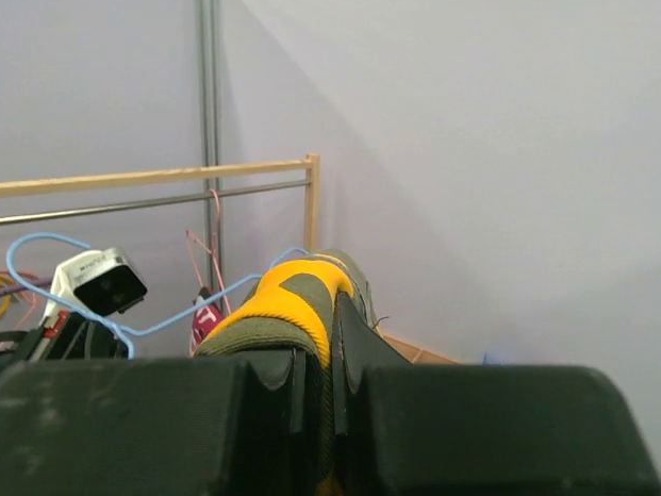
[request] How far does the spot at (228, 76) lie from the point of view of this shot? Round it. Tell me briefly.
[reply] Maybe 0.84 m.
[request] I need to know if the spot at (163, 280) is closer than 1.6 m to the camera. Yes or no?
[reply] yes
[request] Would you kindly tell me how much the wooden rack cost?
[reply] I'm sorry, but I can't tell what the rack cost from a photo.
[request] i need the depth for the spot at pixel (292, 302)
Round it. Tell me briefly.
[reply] Approximately 0.11 m.
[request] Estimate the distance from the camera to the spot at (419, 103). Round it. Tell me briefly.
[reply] The depth is 0.65 m.
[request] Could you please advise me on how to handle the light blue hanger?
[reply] Lift it gently, without bending it.
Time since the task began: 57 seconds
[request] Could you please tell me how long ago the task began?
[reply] The task began 57 seconds ago.
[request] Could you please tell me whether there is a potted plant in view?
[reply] No, there is no potted plant in view.
